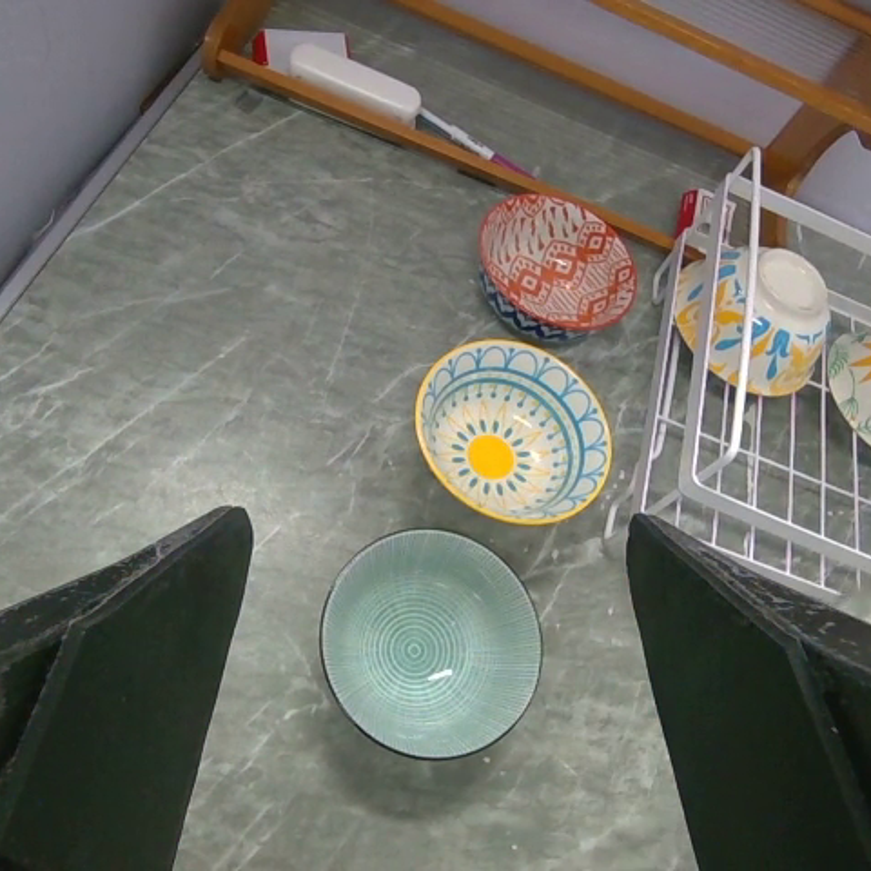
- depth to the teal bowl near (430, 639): 39.3 cm.
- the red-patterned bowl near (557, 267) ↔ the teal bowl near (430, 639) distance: 29.8 cm.
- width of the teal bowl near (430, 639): 11.2 cm.
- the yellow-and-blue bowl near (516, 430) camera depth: 47.1 cm.
